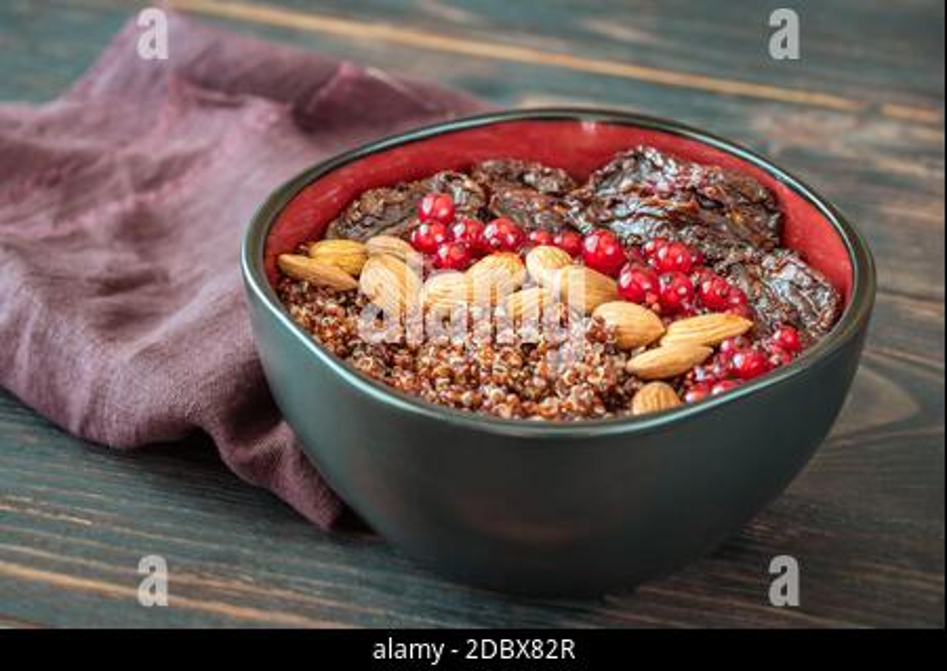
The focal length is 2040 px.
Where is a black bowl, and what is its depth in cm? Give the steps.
Position in the image: (520, 463)
Edges: (262, 350), (830, 425)
Size in the image = √((830 - 262)² + (425 - 350)²) = 573 px
Physical size ≈ 13.5 cm
Depth = focal length × physical size / size in the image = 2040 × 13.5 / 573 = 48.1 cm
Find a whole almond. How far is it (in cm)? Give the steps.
Position in the image: (706, 329)
Edges: (661, 339), (752, 322)
Size in the image = √((752 - 661)² + (339 - 322)²) = 93 px
Physical size ≈ 2.3 cm
Depth = focal length × physical size / size in the image = 2040 × 2.3 / 93 = 50.5 cm
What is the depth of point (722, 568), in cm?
52.7
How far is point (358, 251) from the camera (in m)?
0.55
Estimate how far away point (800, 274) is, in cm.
53.5
